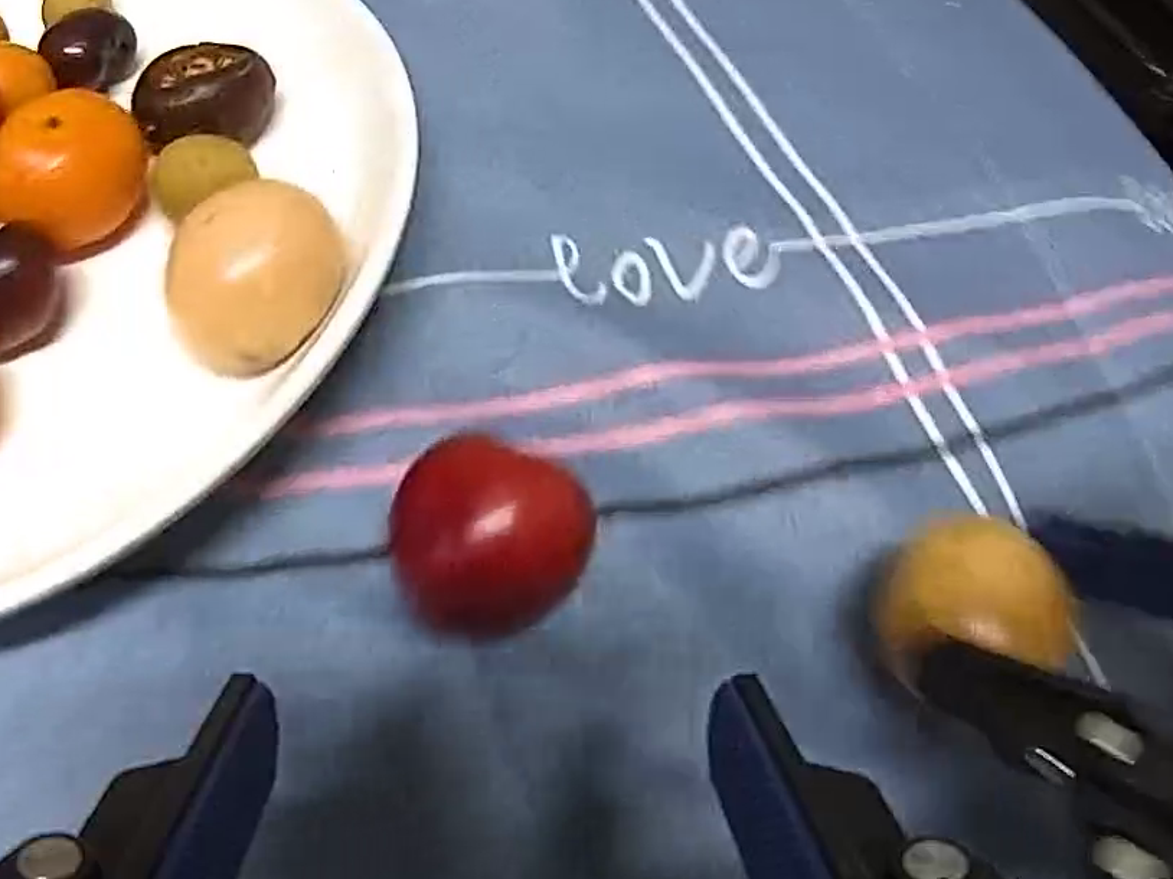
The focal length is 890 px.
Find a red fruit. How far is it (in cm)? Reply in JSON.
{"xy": [486, 531], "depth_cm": 16.4}
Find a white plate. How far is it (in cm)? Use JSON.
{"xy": [117, 434], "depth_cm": 19.3}
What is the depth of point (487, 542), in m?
0.163
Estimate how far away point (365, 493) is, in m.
0.200
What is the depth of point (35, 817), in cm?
15.7
